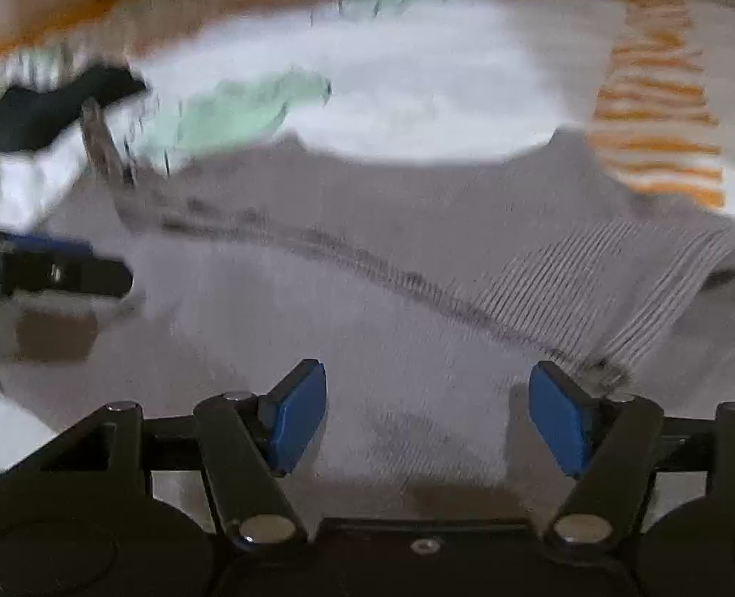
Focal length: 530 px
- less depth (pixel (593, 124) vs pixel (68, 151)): pixel (593, 124)
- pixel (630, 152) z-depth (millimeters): 323
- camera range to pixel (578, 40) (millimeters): 515
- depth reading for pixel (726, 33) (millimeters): 484
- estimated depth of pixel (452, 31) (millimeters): 600
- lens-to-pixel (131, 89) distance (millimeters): 666
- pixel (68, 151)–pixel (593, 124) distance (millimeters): 557
